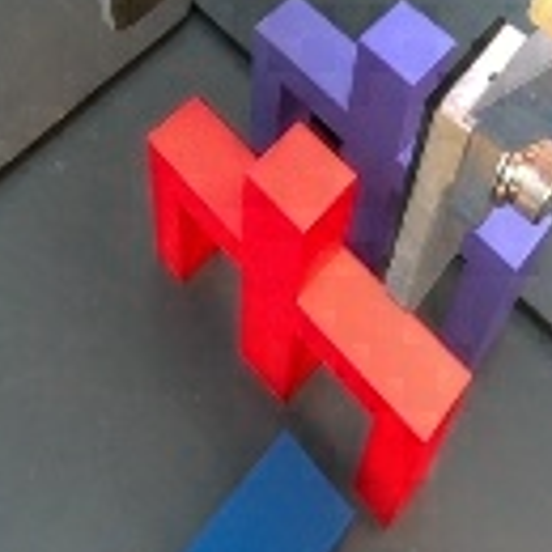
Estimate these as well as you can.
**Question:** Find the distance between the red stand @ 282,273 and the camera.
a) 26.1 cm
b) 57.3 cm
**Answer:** a

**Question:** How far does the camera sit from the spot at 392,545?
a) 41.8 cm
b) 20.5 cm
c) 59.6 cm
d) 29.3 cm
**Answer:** d

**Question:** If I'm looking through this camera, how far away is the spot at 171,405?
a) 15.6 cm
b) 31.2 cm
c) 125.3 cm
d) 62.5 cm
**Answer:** b

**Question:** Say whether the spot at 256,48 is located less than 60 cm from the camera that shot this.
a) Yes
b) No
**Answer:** a

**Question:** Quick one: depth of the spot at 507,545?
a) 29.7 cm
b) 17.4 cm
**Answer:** a

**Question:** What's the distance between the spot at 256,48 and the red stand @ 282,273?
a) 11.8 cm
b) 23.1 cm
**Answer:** a

